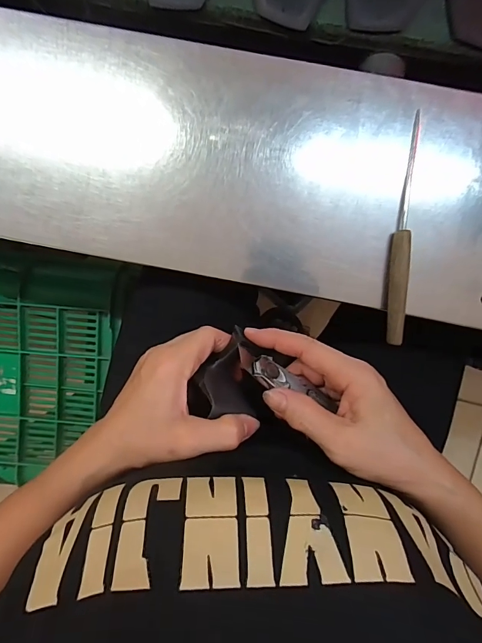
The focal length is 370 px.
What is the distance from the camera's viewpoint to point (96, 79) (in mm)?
329

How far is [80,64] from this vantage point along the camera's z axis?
33.0 cm

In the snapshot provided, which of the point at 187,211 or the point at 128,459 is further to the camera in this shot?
the point at 187,211

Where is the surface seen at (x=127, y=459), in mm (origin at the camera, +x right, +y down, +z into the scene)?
(-79, 96, 259)

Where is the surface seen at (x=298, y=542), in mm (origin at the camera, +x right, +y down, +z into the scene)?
(30, 116, 196)

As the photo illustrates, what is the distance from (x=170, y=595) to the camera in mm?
175

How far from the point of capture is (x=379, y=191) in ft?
1.08

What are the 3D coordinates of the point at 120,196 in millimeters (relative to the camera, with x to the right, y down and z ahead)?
(-110, -114, 342)

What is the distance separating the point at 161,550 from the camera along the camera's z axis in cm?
18.8

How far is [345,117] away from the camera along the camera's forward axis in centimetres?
32.6

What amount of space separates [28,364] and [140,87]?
467 mm

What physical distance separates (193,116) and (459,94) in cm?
22.9

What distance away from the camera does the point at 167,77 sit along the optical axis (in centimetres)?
32.8

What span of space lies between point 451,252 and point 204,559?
315 millimetres

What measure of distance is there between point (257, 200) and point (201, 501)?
0.25 metres

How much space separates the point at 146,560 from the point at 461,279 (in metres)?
0.34

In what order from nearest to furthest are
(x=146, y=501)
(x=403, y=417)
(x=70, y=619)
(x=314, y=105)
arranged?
1. (x=70, y=619)
2. (x=146, y=501)
3. (x=403, y=417)
4. (x=314, y=105)

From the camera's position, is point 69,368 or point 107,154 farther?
point 69,368

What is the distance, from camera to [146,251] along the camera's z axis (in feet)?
1.17

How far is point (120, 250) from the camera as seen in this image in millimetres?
351

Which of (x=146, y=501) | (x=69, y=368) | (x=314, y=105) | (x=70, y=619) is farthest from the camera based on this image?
(x=69, y=368)

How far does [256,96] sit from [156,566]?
0.36 meters

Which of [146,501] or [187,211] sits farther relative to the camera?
[187,211]
